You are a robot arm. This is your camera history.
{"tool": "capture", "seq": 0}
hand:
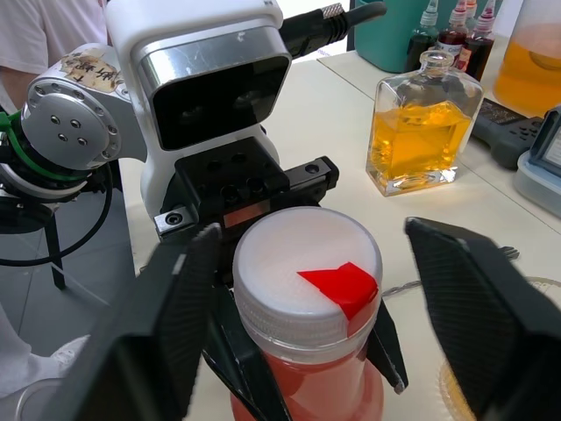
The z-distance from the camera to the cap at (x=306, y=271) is 8.2 cm.
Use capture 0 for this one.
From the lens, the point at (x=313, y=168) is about 14.3 cm away.
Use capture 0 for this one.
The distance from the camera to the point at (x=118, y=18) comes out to 9.1 cm.
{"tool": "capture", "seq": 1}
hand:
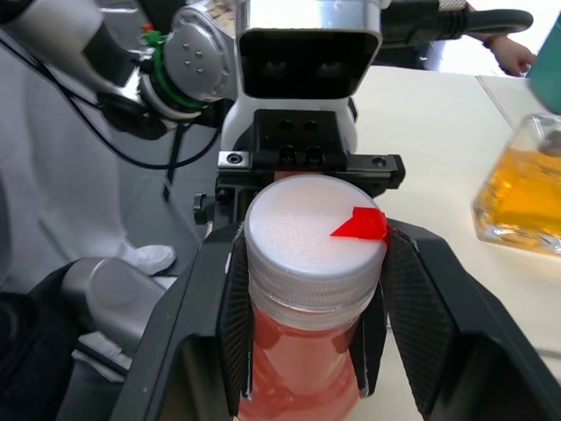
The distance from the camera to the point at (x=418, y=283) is 6.9 cm.
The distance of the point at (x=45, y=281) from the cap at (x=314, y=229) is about 45.9 cm.
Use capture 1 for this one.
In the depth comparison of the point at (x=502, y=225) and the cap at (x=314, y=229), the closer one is the cap at (x=314, y=229).
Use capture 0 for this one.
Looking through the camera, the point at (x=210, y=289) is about 10.2 cm away.
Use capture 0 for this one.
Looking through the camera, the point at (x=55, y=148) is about 20.1 cm away.
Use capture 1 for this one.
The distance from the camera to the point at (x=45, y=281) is 42.4 cm.
